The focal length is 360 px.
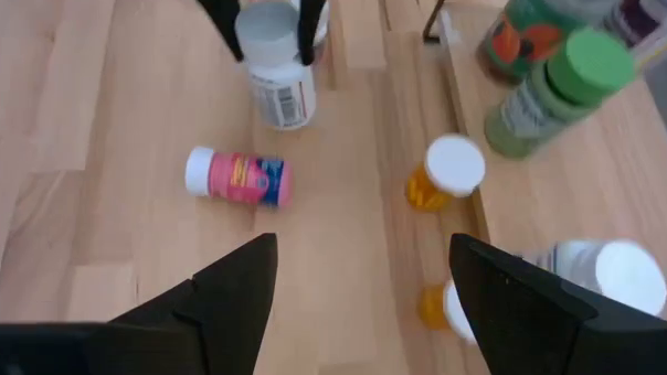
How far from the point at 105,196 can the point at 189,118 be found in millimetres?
94

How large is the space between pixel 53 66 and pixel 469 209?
0.399 meters

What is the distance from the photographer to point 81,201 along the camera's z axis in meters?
0.284

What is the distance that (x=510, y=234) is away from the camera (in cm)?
27.1

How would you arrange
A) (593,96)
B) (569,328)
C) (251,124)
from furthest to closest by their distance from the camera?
1. (251,124)
2. (593,96)
3. (569,328)

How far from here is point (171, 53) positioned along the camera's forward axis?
342 mm

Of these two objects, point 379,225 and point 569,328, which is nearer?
point 569,328

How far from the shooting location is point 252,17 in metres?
0.234

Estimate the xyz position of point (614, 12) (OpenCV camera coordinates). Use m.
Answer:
(0.226, -0.141, 0.283)

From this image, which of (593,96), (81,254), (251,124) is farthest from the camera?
(251,124)

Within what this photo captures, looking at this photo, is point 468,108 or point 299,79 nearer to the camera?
point 299,79

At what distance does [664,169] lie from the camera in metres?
0.308

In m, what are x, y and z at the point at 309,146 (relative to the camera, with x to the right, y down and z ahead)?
(-0.021, -0.038, 0.325)

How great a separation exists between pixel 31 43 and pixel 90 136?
11.7 cm

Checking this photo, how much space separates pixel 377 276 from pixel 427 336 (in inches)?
2.37

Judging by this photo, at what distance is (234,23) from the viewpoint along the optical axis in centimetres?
23.2

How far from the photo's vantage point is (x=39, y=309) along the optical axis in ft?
0.835

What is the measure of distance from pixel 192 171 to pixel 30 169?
0.142 meters

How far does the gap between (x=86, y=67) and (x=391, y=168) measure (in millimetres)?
295

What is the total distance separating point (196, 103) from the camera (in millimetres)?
326

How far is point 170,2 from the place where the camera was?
1.191 ft

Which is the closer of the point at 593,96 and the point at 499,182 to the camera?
the point at 593,96

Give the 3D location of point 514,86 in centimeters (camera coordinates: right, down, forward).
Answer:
(16.2, -9.0, 31.7)
